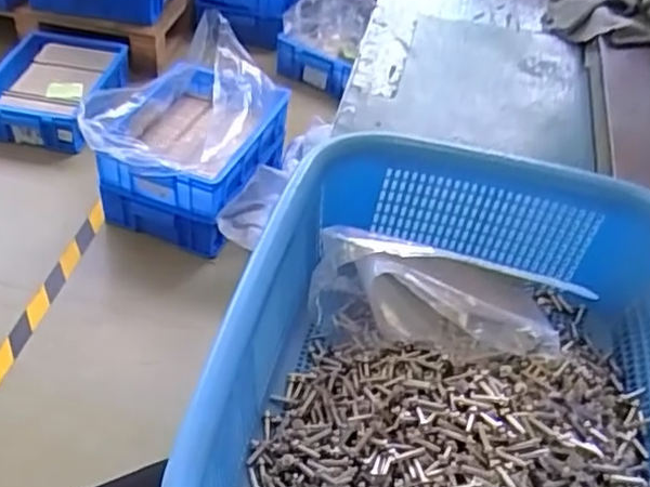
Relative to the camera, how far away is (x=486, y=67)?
0.635m

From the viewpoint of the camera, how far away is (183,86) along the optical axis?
1726 millimetres

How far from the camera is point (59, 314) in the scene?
1355mm

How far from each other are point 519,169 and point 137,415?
92.6cm

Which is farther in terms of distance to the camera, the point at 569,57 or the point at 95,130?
the point at 95,130

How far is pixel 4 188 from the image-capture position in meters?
1.791

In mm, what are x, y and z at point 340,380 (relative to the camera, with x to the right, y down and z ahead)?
(7, 69, 340)

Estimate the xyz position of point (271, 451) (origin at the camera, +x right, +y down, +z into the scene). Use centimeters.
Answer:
(-2.5, 9.8, 30.9)

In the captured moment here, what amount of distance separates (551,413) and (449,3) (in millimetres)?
518

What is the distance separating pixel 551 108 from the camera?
1.975 feet

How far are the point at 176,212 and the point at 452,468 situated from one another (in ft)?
4.119

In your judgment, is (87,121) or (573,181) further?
(87,121)

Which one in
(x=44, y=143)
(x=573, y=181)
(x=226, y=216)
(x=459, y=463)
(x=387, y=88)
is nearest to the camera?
(x=459, y=463)

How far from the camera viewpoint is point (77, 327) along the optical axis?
133.1 centimetres

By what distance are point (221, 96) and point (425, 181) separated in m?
1.256

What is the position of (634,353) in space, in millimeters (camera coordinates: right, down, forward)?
(154, 59, 375)

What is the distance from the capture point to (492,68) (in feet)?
2.078

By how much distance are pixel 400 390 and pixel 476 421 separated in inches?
1.48

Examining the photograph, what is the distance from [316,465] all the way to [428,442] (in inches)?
1.97

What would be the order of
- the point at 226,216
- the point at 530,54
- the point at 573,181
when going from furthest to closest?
the point at 226,216, the point at 530,54, the point at 573,181

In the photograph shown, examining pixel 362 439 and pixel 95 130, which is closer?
pixel 362 439

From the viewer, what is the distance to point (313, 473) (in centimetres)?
29.8

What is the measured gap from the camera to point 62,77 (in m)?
1.939
